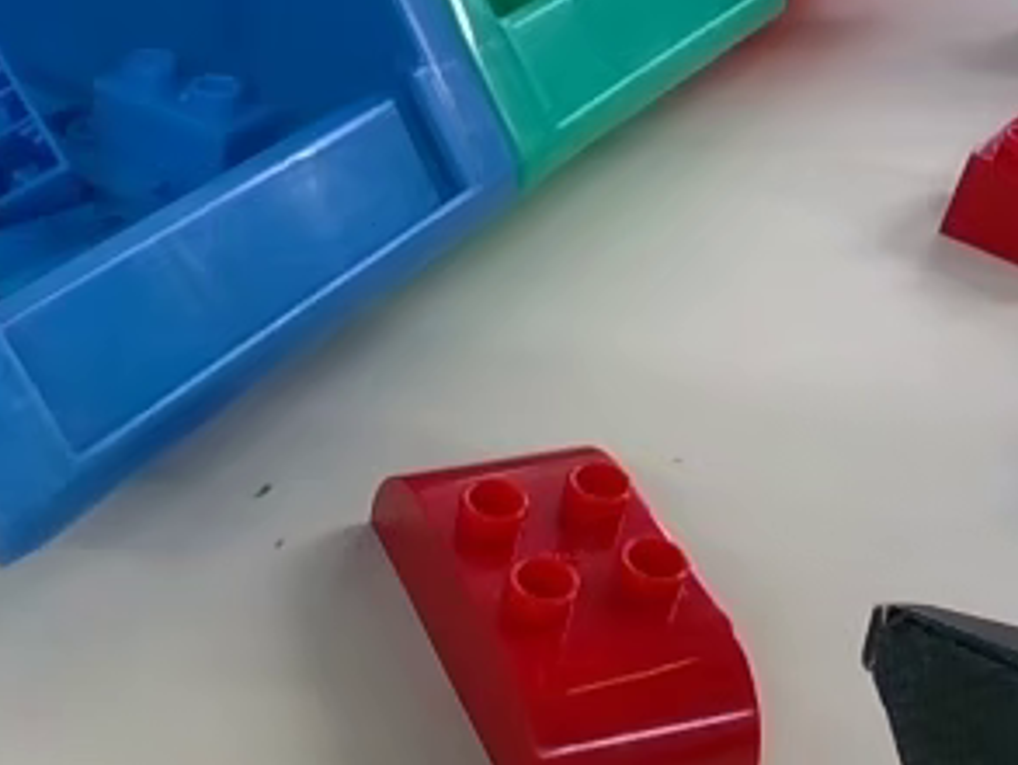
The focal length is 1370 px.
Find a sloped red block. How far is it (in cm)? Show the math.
Position in the image: (571, 634)
Endpoints: (457, 692), (697, 574)
Span in the image = sqrt((697 - 457)**2 + (692 - 574)**2) = 267 px
Real span ~ 3.5 cm
Depth = focal length * real span / span in the image = 1370 * 3.5 / 267 = 18.0 cm
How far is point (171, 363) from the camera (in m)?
0.190
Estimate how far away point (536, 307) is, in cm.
25.8
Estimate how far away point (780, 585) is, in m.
0.204
